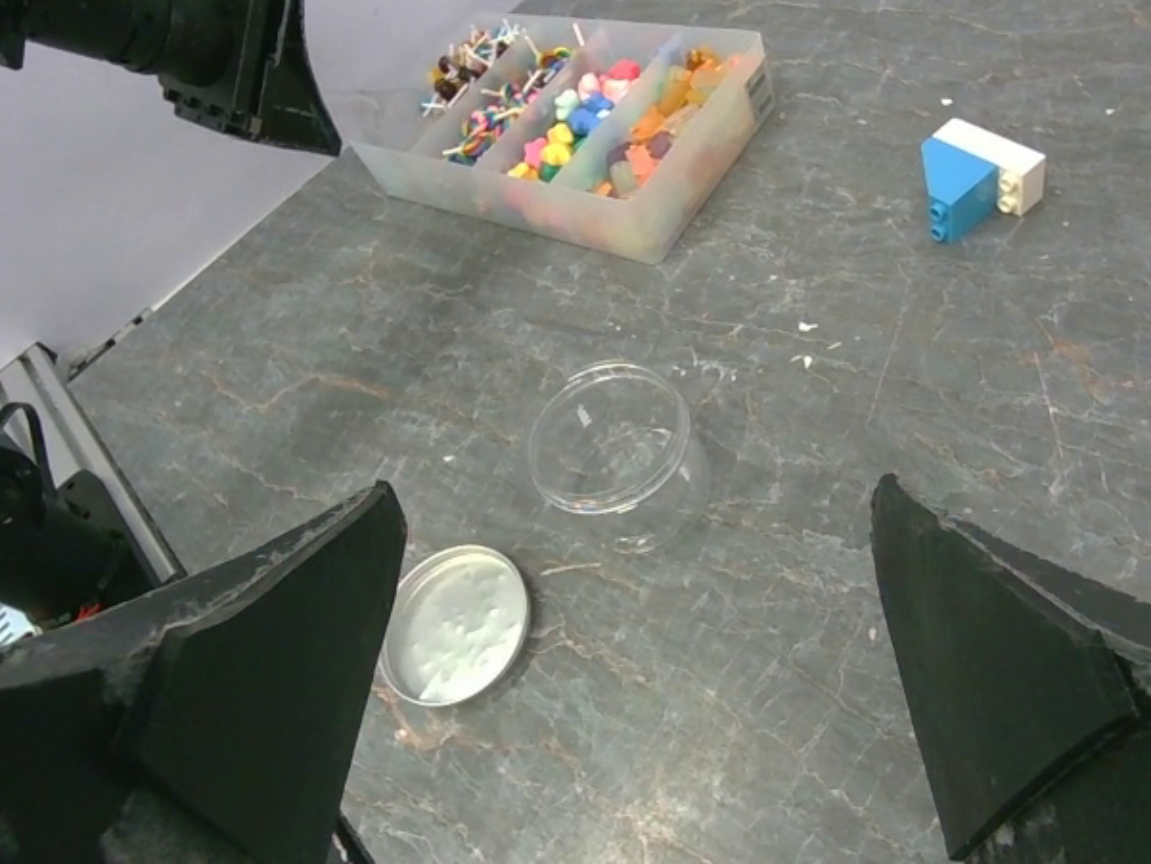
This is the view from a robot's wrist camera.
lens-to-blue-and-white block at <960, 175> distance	0.464 metres
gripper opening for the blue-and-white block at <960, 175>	0.039 metres
